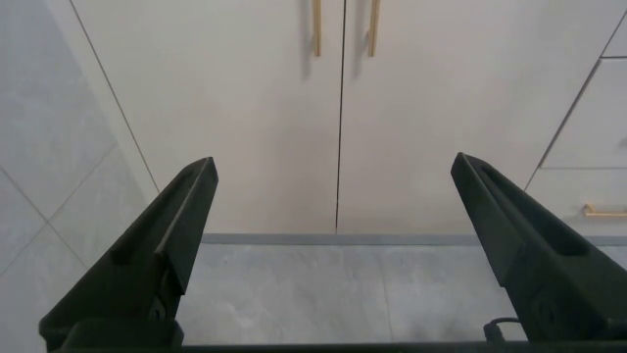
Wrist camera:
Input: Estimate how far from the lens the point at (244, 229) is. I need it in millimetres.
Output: The point at (244, 229) sits about 784 millimetres away.
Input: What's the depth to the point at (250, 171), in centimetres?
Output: Estimated at 66 centimetres.
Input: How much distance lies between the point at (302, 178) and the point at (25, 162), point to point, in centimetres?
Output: Roughly 44 centimetres.
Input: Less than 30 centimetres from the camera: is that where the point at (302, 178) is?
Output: no
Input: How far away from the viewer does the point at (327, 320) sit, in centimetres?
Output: It's 74 centimetres away.
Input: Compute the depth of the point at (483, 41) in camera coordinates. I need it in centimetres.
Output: It's 48 centimetres away.
